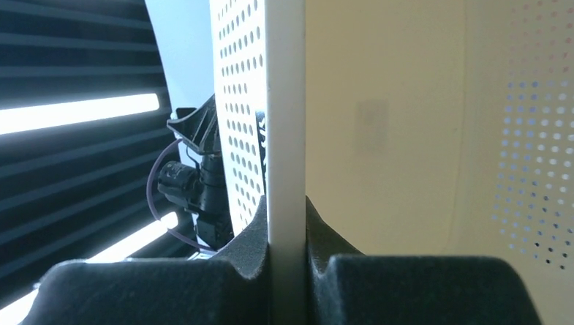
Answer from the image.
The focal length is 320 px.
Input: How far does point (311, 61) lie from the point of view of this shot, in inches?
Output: approx. 9 in
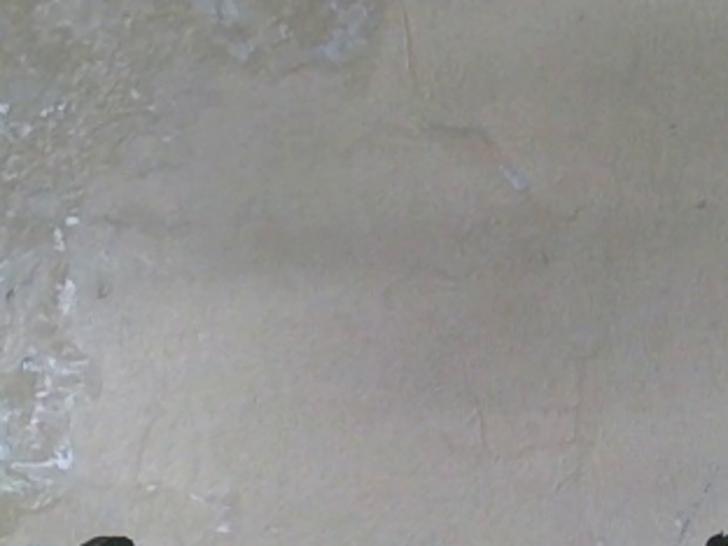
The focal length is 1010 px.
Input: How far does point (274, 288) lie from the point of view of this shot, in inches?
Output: approx. 11 in
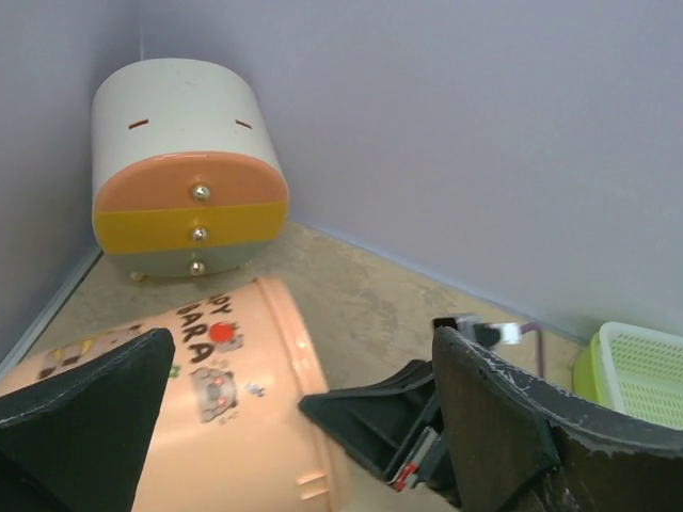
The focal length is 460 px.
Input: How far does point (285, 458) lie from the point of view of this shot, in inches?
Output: approx. 13 in
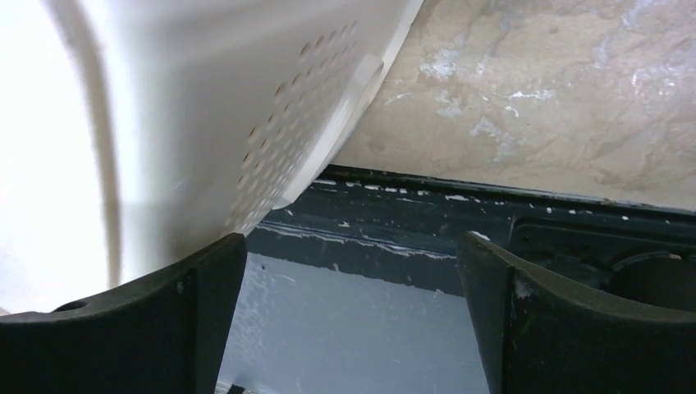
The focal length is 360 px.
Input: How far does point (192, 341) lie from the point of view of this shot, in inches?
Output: approx. 4 in
